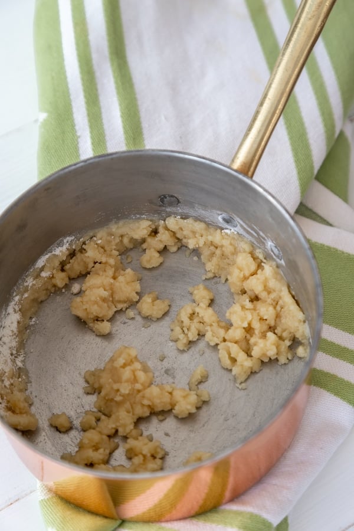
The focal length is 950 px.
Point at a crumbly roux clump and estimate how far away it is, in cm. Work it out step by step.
Location: (125, 411)
Edge pixels: (87, 464), (152, 373)
Size in pixels = √((152 - 87)² + (464 - 373)²) = 112 px
Physical size ≈ 5.4 cm
Distance from the camera = focal length · physical size / size in pixels = 950 · 5.4 / 112 = 45.8 cm
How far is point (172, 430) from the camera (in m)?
0.46
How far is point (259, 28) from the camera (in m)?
0.55
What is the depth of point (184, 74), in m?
0.54
